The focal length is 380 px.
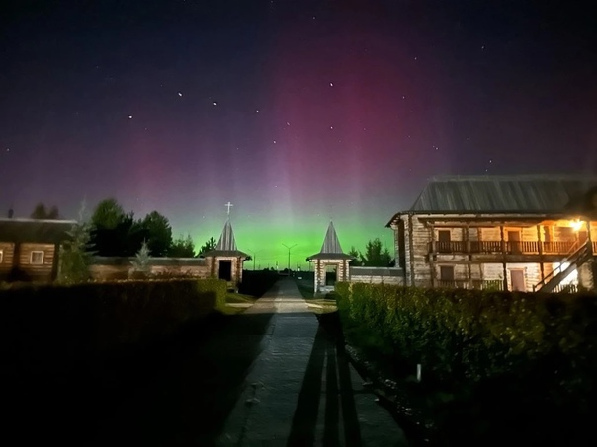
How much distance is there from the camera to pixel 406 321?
8781mm

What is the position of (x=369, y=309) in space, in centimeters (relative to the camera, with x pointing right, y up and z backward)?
(235, -286, -1268)

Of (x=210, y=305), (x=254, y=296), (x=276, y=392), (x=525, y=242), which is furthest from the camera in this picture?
(x=254, y=296)

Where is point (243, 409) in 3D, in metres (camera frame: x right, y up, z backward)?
(-0.86, -2.92, -5.96)

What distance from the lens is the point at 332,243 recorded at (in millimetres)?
38312

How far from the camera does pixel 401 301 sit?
9.26 meters

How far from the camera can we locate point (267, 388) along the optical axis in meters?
7.20

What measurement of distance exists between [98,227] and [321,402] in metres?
55.2

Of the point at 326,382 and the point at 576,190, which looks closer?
the point at 326,382

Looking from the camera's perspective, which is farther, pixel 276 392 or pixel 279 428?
pixel 276 392

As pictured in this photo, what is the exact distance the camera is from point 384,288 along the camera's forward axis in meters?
11.5

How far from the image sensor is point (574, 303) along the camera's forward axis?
3.82 metres

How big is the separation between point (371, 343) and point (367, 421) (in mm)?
5611

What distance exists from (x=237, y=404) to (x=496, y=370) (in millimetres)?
3927

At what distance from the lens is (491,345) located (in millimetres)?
4949

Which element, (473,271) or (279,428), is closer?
(279,428)

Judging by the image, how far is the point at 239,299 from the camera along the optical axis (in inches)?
1192

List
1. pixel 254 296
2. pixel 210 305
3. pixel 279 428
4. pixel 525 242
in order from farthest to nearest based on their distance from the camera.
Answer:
pixel 254 296
pixel 525 242
pixel 210 305
pixel 279 428

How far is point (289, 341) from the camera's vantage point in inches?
481

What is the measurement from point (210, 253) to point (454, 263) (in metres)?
21.1

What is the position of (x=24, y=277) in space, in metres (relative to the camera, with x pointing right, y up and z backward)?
(-26.31, -5.21, -36.62)

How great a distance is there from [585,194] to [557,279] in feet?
41.8

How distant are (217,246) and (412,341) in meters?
30.8
